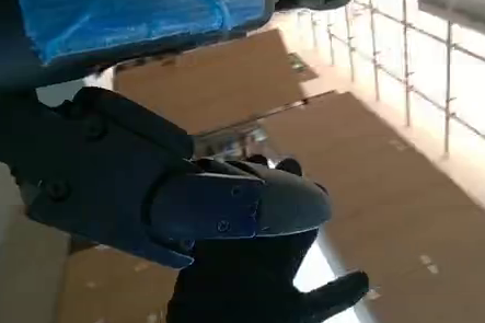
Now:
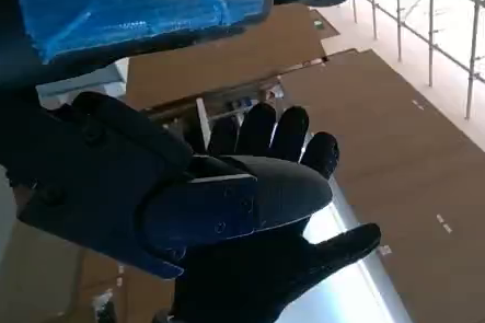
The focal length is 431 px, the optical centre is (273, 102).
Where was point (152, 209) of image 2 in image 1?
moved
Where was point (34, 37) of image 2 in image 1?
on the gripper
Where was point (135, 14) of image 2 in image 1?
on the gripper
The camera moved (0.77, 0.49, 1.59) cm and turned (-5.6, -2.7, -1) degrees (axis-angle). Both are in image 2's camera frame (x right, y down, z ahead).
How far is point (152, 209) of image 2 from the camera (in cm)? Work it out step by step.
In image 1: it moved, so can't triangulate
Depth ≈ 8.6 cm
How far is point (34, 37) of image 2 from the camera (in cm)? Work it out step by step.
In image 1: it moves with the camera, so can't triangulate
Depth ≈ 5.4 cm
